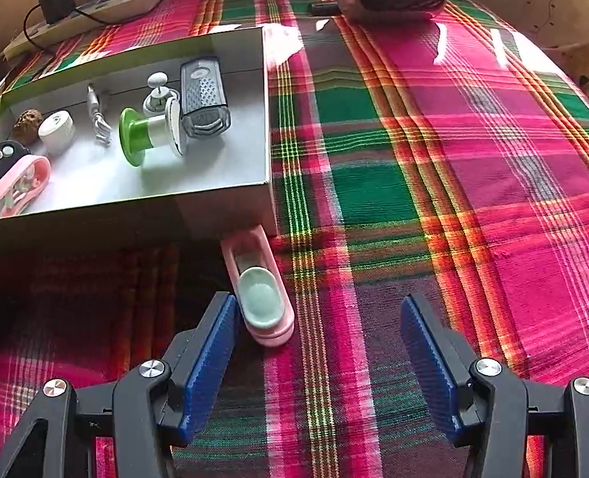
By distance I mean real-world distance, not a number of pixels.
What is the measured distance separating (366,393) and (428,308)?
1.67 inches

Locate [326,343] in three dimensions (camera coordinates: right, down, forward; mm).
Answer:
(12, 40, 130)

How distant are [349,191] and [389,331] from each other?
0.07m

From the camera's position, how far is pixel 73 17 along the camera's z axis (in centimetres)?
32.7

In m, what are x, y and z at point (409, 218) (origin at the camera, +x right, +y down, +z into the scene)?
(0.054, -0.009, 0.157)

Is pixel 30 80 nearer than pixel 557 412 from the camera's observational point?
No

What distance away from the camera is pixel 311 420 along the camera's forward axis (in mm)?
114

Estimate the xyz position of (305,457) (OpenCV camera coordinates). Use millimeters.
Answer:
(3, 78, 107)

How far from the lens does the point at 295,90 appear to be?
0.713 feet

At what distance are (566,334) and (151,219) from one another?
0.620 ft

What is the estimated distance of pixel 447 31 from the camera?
10.79 inches

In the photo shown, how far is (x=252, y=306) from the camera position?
0.13 m

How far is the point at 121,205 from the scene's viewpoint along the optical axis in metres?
0.13

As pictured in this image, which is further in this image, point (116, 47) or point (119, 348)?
point (116, 47)

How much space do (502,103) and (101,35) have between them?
16.93 inches

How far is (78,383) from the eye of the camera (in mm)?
122

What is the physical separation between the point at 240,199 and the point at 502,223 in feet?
0.41

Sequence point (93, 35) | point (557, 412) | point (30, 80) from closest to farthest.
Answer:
1. point (557, 412)
2. point (30, 80)
3. point (93, 35)

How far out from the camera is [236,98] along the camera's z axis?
0.695ft

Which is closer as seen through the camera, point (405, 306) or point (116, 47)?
point (405, 306)

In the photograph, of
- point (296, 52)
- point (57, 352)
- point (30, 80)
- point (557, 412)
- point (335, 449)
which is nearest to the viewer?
point (557, 412)

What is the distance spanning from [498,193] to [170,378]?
17.3cm

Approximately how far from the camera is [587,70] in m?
0.43
